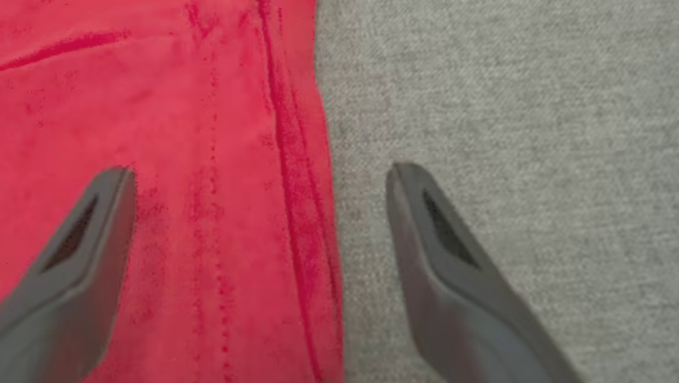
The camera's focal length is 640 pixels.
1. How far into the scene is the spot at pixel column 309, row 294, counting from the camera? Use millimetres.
113 mm
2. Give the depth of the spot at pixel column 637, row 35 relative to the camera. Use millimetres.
141 mm
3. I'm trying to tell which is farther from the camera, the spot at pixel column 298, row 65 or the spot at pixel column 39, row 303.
The spot at pixel column 298, row 65
